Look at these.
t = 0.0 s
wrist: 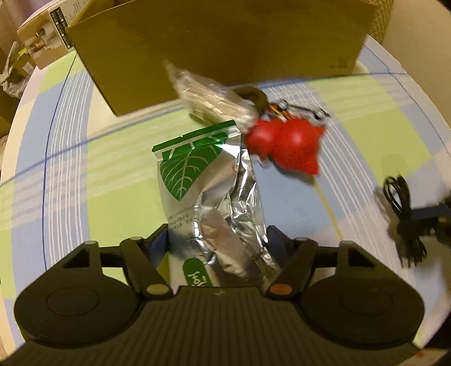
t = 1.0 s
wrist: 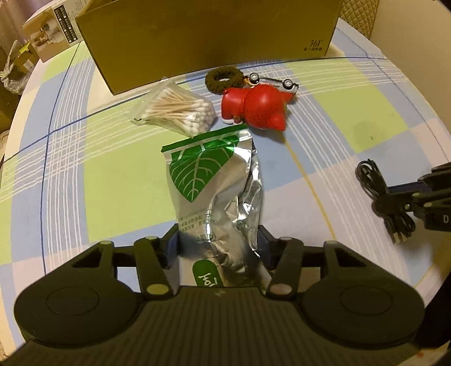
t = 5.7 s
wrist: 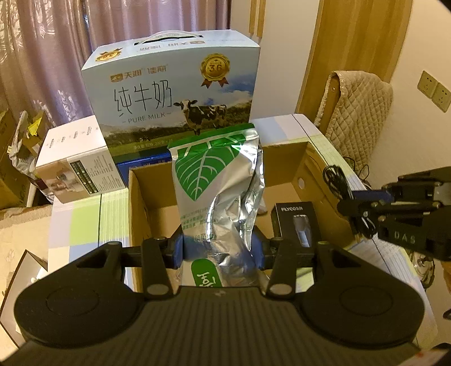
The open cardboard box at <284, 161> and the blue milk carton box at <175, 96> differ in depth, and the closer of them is the blue milk carton box.
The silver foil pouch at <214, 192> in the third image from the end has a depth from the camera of 13.0 cm.
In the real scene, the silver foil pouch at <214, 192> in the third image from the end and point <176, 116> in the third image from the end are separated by 12.1 cm, point to point.
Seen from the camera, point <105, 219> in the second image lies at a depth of 17.4 cm.
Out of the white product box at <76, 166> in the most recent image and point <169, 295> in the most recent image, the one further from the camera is the white product box at <76, 166> in the most recent image.
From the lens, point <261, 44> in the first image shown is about 17.7 cm away.
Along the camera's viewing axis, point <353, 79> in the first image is 24.1 cm out.
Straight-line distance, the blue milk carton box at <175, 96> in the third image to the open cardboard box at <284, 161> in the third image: 23.7 cm.
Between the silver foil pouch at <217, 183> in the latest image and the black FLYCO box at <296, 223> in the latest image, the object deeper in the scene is the black FLYCO box.
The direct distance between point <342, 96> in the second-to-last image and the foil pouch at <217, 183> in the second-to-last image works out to 22.7 cm.
